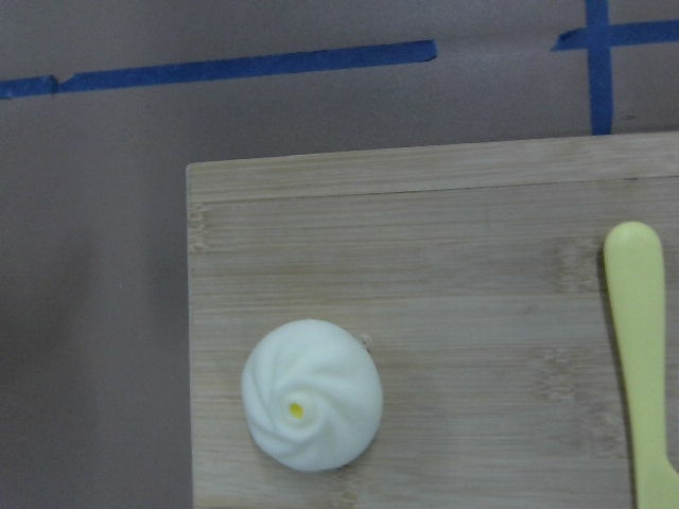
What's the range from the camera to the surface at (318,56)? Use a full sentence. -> The depth of the surface at (318,56) is 234 mm.
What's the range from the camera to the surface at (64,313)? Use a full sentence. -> The depth of the surface at (64,313) is 247 mm.
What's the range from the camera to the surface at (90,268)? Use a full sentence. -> The depth of the surface at (90,268) is 245 mm.
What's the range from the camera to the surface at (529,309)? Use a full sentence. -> The depth of the surface at (529,309) is 203 mm.
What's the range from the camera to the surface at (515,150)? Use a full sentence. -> The depth of the surface at (515,150) is 207 mm.
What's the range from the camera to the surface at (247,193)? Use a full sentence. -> The depth of the surface at (247,193) is 222 mm.
